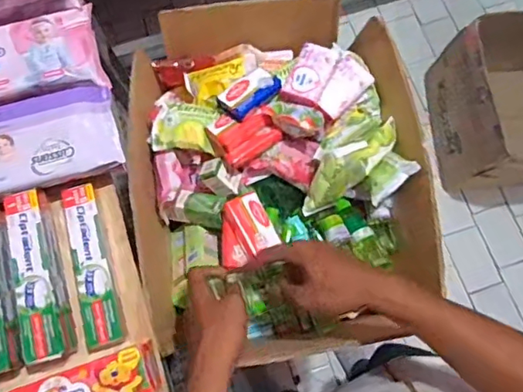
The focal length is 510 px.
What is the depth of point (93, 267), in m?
0.532
